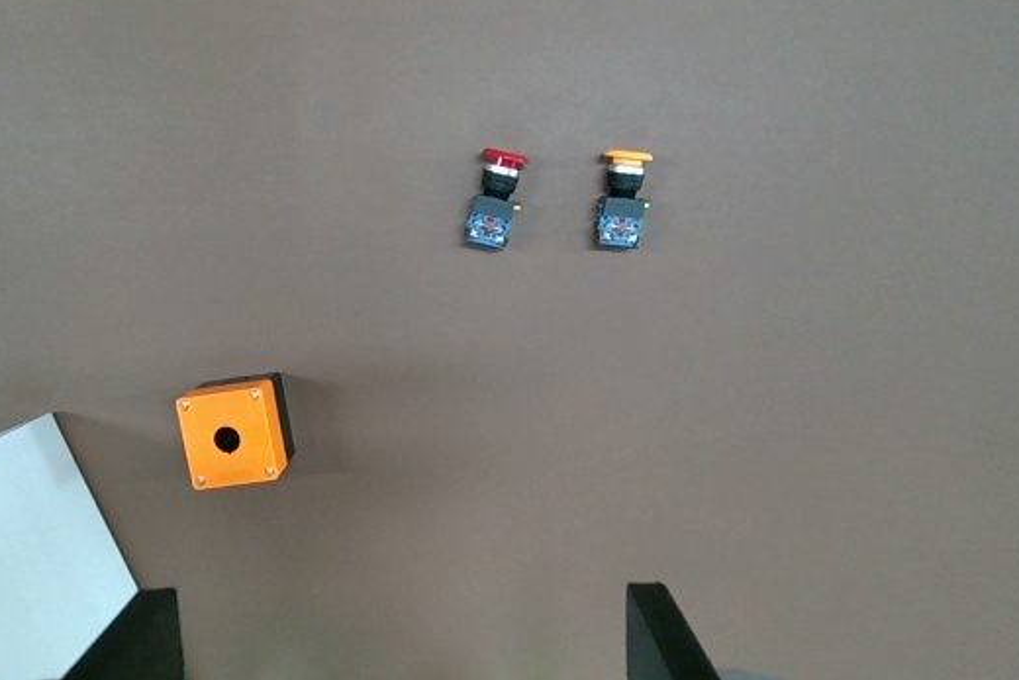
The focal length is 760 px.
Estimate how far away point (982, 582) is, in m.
0.672
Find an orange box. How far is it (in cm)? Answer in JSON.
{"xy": [234, 418], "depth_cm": 60.6}
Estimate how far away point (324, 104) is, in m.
0.630
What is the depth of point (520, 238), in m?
0.640
